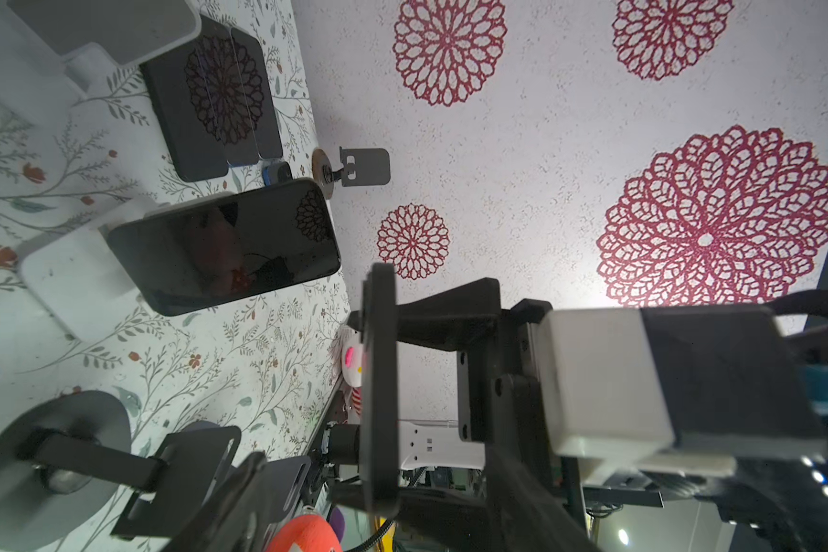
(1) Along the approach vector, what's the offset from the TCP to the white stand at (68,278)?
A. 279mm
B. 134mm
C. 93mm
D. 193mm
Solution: B.
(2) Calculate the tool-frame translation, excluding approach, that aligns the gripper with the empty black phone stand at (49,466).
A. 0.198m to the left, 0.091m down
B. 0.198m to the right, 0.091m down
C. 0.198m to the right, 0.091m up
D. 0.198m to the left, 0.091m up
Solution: A.
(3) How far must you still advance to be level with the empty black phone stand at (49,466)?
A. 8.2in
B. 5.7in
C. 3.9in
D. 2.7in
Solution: D.
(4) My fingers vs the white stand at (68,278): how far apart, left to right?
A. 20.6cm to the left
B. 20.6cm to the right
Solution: A.
